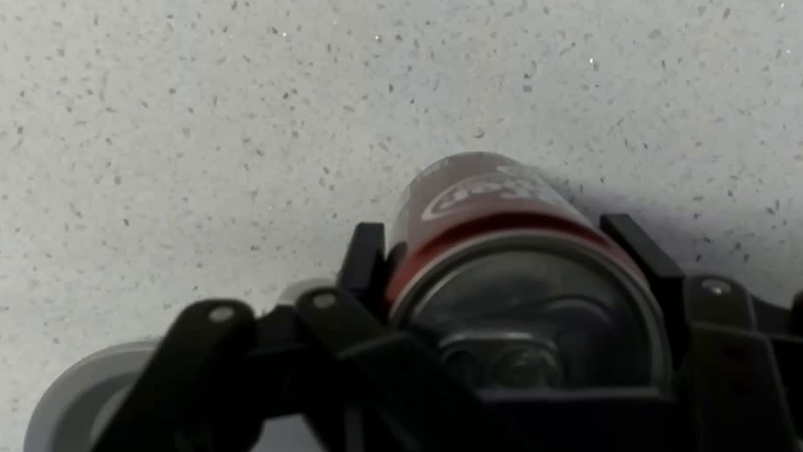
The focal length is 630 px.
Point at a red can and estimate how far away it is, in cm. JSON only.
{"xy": [520, 289], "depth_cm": 12.2}
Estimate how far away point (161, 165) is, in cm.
23.6
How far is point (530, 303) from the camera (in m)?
0.12
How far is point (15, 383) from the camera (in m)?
0.26
